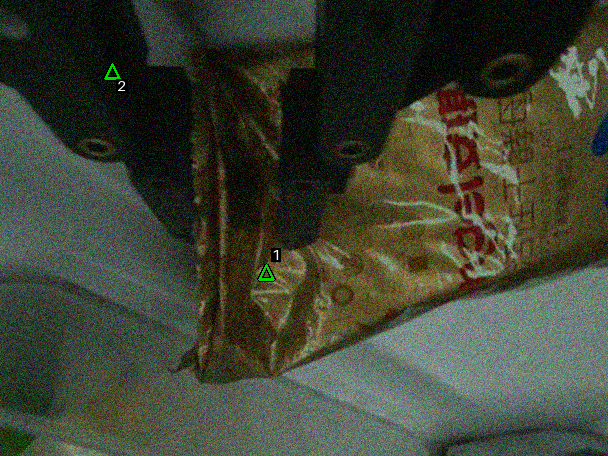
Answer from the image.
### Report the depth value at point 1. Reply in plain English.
In this image, the depth of point 1 is roughly 3.5 inches.

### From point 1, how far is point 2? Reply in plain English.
Between point 1 and point 2, the distance is 1.9 inches.

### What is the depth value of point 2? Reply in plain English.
The depth of point 2 is 2.3 inches.

